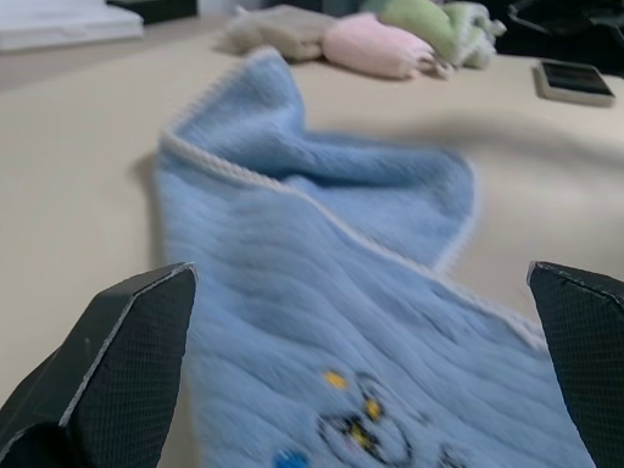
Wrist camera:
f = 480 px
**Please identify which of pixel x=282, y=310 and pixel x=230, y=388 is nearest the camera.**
That would be pixel x=230, y=388.

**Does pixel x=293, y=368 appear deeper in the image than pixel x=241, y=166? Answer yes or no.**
no

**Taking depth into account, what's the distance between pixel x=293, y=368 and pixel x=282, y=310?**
Around 2.9 cm.

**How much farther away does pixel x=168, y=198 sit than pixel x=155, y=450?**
20.0 cm, approximately.

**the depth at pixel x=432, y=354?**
Somewhere near 18.7 cm.

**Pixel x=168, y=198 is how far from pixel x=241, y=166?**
Roughly 5.0 cm in a straight line.

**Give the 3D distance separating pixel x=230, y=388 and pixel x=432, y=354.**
7.9 cm

